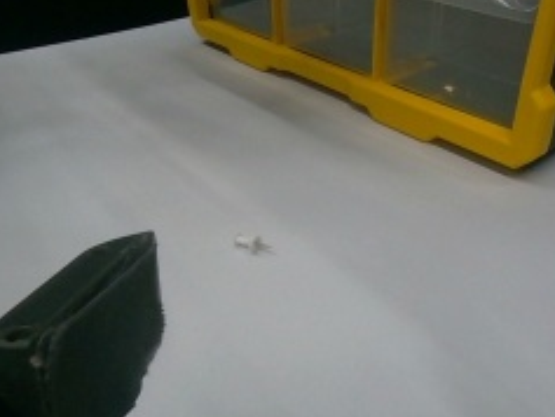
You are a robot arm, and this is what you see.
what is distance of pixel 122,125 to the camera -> 0.404 m
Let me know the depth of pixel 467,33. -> 0.301 m
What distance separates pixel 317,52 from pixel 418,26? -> 0.112 m
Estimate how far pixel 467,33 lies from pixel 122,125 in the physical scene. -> 0.257 m
